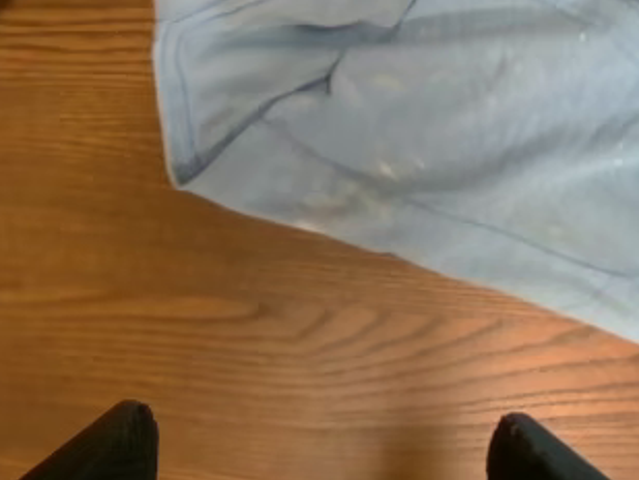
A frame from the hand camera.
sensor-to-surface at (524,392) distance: 380 mm
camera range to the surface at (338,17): 330 mm
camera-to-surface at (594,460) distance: 387 mm
